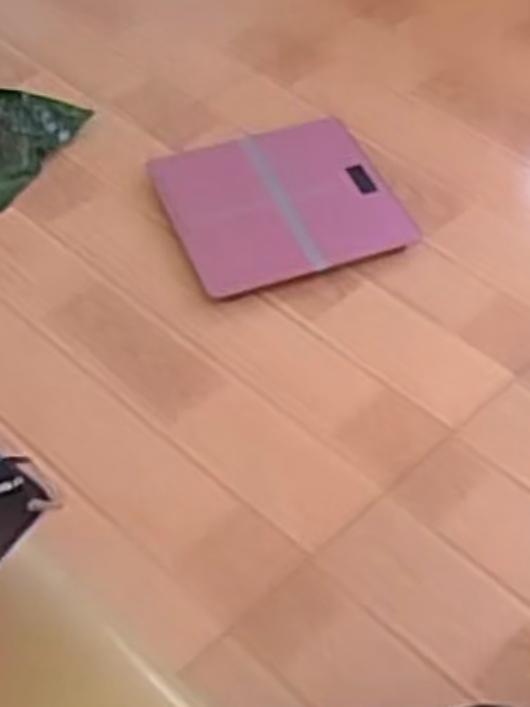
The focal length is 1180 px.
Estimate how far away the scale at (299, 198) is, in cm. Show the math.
Opposite edges: (178, 242), (385, 182)
Real size ≈ 25.2 cm
Size in the image = √((385 - 178)² + (242 - 182)²) = 216 px
Depth = focal length · real size / size in the image = 1180 · 25.2 / 216 = 137.7 cm
